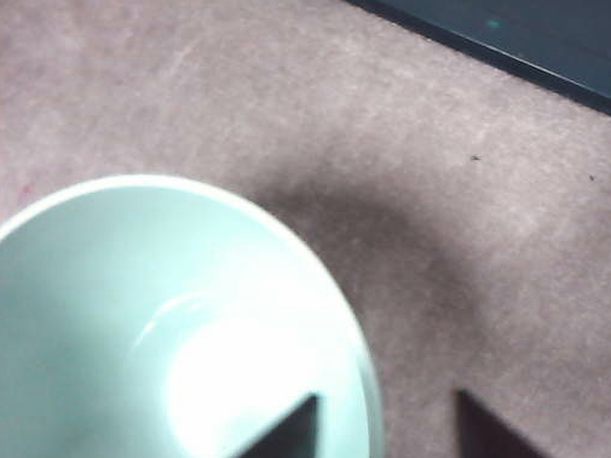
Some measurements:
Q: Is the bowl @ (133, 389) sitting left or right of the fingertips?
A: left
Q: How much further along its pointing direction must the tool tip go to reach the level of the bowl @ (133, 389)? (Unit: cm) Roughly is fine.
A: 5 centimetres
